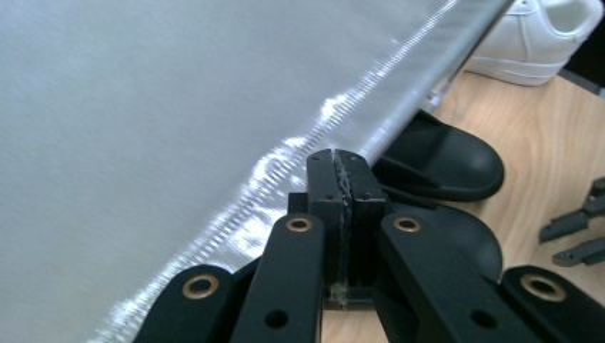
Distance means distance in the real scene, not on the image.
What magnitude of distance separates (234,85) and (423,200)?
0.221 meters

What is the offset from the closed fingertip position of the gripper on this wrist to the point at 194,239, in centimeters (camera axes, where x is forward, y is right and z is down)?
(0.7, -5.1, 2.4)

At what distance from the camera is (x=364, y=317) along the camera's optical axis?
0.277 meters

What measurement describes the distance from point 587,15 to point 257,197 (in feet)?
1.538

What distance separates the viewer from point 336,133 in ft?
0.444

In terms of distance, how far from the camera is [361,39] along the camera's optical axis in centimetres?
16.6

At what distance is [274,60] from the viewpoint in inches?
6.18

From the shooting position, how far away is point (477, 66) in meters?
0.424

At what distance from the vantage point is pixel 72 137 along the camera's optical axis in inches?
5.24

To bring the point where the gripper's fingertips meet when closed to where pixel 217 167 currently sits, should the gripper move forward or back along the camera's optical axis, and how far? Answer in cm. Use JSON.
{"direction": "forward", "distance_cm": 2.4}

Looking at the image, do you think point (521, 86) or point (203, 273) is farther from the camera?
point (521, 86)

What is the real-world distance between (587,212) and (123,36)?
14.53 inches

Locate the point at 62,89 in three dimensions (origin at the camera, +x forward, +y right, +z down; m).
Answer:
(0.140, -0.110, -0.038)

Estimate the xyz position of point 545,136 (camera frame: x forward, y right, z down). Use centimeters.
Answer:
(39.4, 31.2, -4.5)

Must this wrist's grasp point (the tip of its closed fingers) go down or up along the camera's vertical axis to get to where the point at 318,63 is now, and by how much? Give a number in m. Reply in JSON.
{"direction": "up", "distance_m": 0.057}

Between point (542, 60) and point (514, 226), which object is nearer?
point (514, 226)

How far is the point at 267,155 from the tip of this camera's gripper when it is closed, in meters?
0.038

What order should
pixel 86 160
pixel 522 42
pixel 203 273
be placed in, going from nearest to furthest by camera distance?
1. pixel 203 273
2. pixel 86 160
3. pixel 522 42

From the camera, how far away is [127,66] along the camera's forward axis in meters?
0.148

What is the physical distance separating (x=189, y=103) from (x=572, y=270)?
398mm

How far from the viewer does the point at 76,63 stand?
145 millimetres

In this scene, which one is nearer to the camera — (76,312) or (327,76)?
(76,312)

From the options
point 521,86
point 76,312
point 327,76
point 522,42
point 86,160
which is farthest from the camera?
point 521,86

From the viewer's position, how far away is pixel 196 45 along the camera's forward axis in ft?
0.508

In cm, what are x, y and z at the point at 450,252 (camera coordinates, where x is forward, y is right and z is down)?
(6.4, 3.1, 1.7)

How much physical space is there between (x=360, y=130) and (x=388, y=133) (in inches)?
0.48

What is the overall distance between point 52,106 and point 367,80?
145 millimetres
